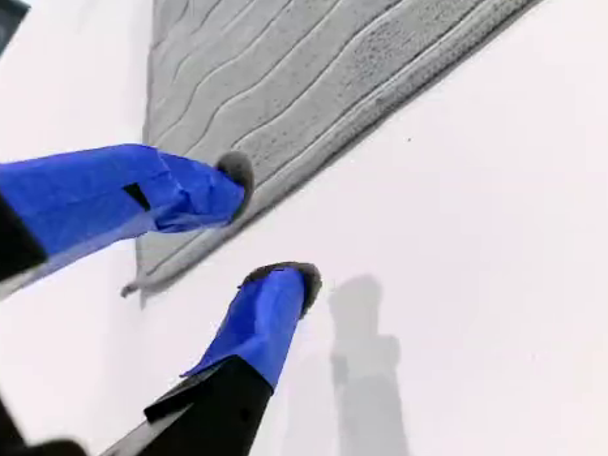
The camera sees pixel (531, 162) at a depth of 14.9 centimetres.
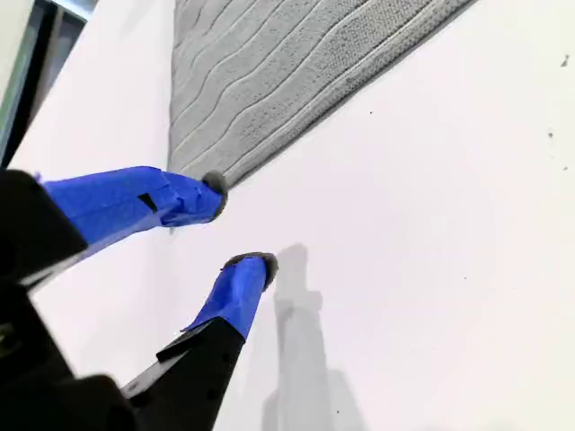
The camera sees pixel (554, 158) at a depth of 11.2 centimetres.
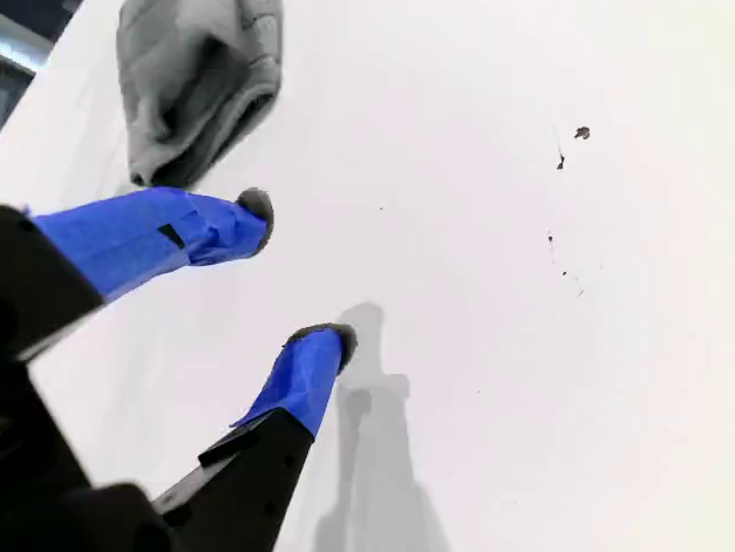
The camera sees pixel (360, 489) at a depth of 16.3 centimetres.
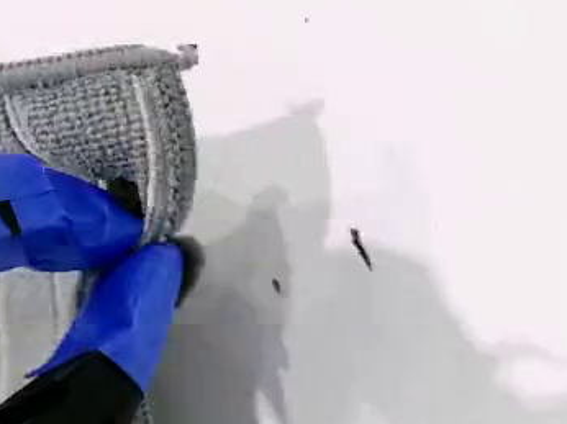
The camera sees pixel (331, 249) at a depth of 18.0 centimetres.
